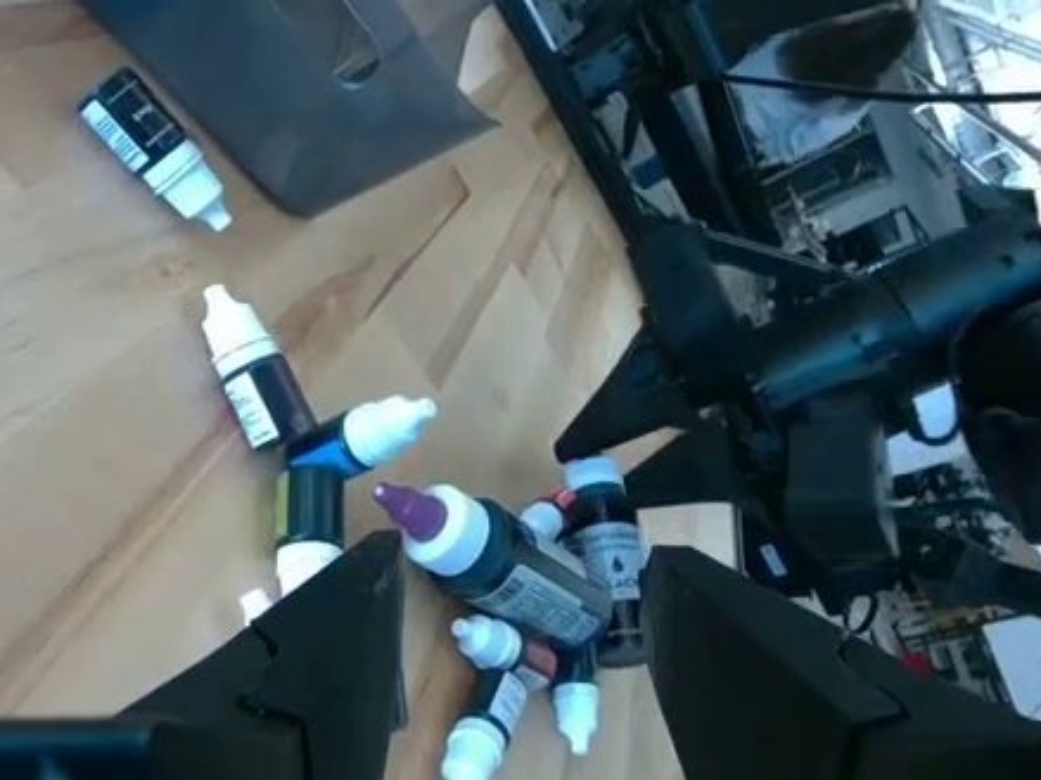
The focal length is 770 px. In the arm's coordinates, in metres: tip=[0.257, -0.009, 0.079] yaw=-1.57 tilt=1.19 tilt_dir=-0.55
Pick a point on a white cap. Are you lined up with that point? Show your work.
White cap: at (477, 743)
Spot straight below the gripper: (189, 662)
Gap right in the image ≈ 0.077 m
Gap up in the image ≈ -0.006 m
Image right, in the arm's axes = (cos(yaw), sin(yaw)) = (cos(-1.57), sin(-1.57)) = (0.001, -1.000)
Image up, in the arm's axes = (-sin(yaw), cos(yaw)) = (1.000, 0.001)
Move = gap right · image right + gap up · image up = 0.077 · (0.001, -1.000) + (-0.006) · (1.000, 0.001) = (-0.006, -0.077) m
Goal = tip + move = (0.257, -0.009) + (-0.006, -0.077) = (0.251, -0.086) m
Length of the move = √((-0.006)² + (-0.077)²) = 0.077 m
Lined up (within 0.02 m)? 0.077 ≥ 0.02, so no
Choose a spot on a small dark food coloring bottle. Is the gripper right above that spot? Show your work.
Small dark food coloring bottle: at (608, 546)
Spot straight below the gripper: (189, 662)
Gap right in the image ≈ 0.141 m
Gap up in the image ≈ 0.068 m
Image right, in the arm's axes = (cos(yaw), sin(yaw)) = (cos(-1.57), sin(-1.57)) = (0.001, -1.000)
Image up, in the arm's axes = (-sin(yaw), cos(yaw)) = (1.000, 0.001)
Move = gap right · image right + gap up · image up = 0.141 · (0.001, -1.000) + 0.068 · (1.000, 0.001) = (0.068, -0.141) m
Goal = tip + move = (0.257, -0.009) + (0.068, -0.141) = (0.325, -0.150) m
Length of the move = √(0.068² + (-0.141)²) = 0.157 m
Lined up (within 0.02 m)? 0.157 ≥ 0.02, so no
